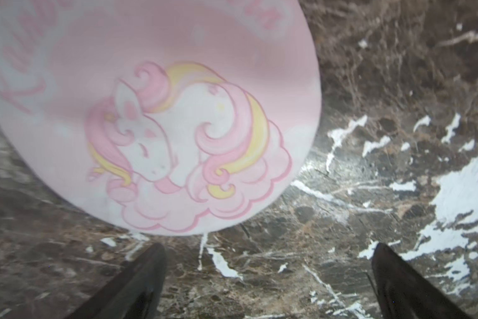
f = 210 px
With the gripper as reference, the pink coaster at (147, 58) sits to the left.
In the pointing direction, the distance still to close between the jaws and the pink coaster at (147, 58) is 5.4 centimeters.
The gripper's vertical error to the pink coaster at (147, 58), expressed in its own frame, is 7.1 centimeters up.
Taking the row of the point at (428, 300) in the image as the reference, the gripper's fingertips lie above it.
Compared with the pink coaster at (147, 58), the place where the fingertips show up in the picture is lower.
